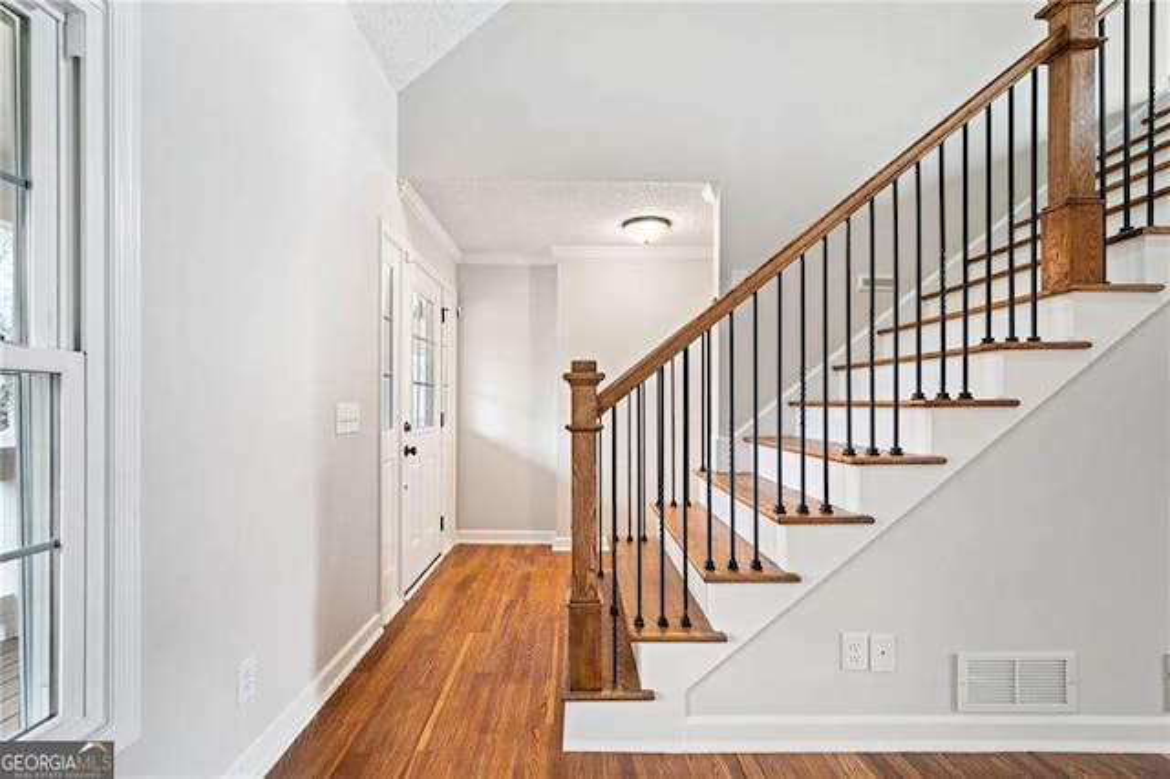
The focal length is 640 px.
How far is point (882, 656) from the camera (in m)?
2.121
